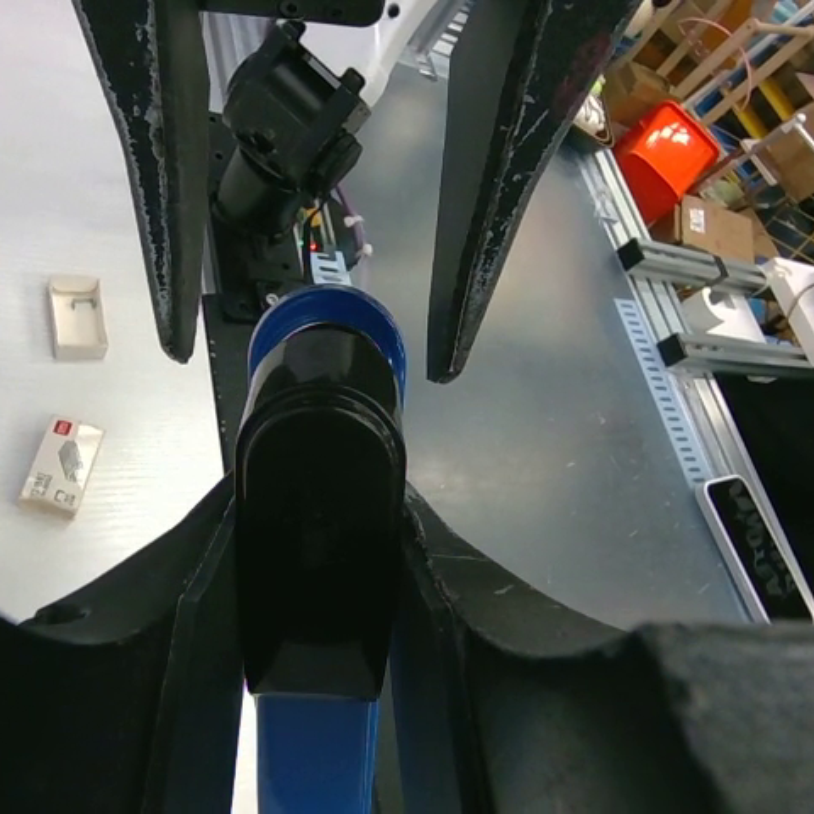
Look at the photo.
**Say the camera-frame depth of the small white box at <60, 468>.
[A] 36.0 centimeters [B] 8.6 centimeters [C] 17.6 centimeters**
[A]

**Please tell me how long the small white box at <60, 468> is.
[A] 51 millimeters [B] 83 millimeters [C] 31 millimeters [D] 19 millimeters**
[A]

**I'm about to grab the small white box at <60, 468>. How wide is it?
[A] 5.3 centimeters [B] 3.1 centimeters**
[B]

